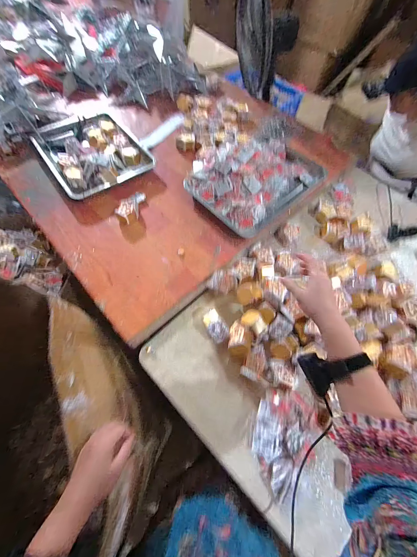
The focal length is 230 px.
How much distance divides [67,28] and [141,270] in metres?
1.378

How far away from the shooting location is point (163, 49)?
111.8 centimetres

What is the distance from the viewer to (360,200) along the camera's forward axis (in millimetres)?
956

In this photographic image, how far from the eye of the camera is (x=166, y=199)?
33.91 inches

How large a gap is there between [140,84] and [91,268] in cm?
100.2

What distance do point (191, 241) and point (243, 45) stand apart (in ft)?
3.431

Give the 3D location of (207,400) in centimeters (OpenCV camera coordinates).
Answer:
(-0.2, 31.4, 59.5)

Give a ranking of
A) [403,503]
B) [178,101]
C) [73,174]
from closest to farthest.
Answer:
[403,503], [73,174], [178,101]

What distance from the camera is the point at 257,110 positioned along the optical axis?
1085 mm

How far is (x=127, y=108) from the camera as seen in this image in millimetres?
1104

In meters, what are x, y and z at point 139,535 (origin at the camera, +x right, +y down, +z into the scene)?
(-0.199, 0.742, 0.666)

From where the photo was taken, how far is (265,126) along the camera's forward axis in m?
1.043

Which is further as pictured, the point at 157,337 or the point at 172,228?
the point at 172,228

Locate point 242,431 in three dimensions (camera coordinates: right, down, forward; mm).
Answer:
(83, 378, 568)

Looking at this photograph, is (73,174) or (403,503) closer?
(403,503)

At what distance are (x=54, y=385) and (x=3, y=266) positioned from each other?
62.0 cm

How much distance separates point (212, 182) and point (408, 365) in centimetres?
76.1

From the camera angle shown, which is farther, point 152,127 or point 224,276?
point 152,127

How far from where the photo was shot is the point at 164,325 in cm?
64.9

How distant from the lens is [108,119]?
0.981 metres

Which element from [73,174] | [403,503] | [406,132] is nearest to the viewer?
[403,503]

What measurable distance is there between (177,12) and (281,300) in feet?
6.842

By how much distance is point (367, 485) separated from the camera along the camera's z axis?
0.280 meters
